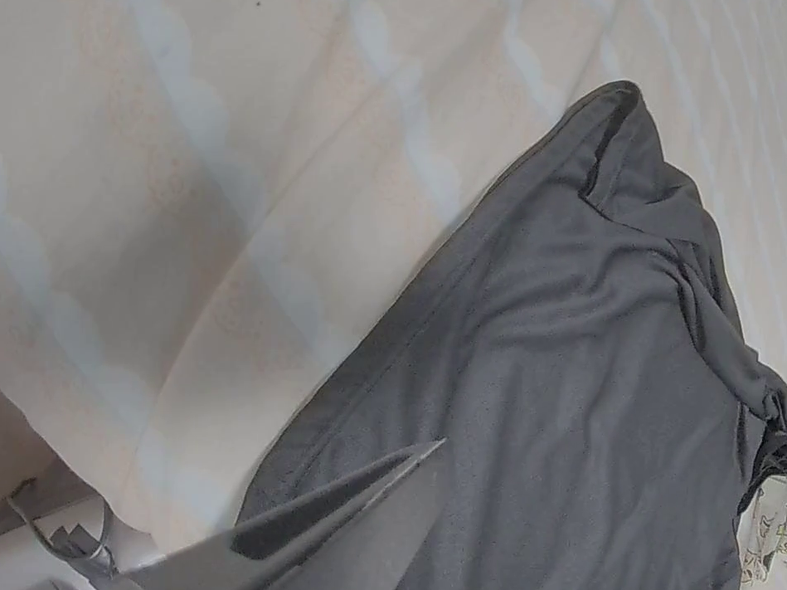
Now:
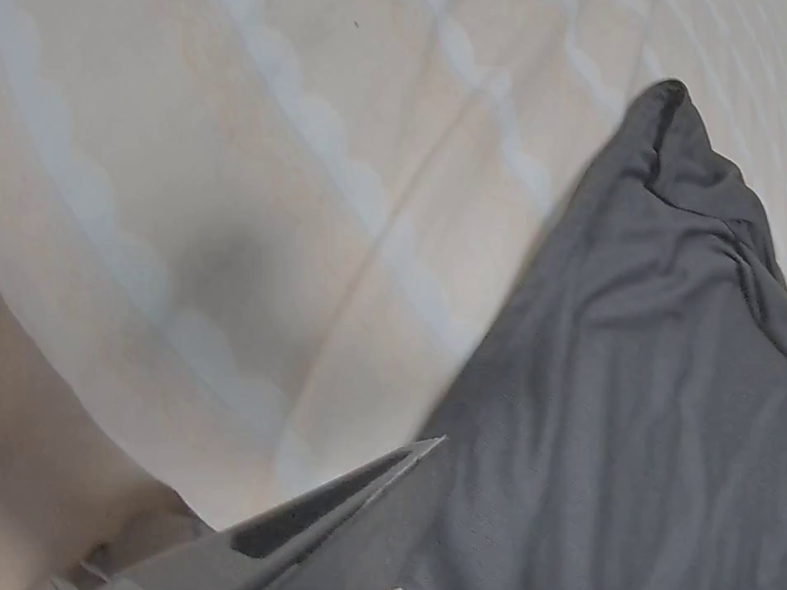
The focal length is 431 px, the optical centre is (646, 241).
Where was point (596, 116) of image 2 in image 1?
[526, 115]
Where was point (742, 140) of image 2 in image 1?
[706, 152]
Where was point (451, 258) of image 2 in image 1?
[330, 262]
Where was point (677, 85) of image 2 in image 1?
[632, 89]
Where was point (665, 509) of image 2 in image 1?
[559, 534]
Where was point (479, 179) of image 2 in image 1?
[373, 178]
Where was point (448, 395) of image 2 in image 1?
[314, 404]
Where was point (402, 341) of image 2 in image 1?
[270, 344]
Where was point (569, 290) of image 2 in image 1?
[460, 306]
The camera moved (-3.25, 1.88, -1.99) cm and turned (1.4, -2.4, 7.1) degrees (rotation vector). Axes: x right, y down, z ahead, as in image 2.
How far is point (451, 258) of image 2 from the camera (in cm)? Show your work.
In image 1: (330, 262)
Lens distortion: too large to triangulate
Estimated depth: about 16.4 cm
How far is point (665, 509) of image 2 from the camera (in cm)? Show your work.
In image 1: (559, 534)
Lens distortion: too large to triangulate
Estimated depth: about 24.4 cm
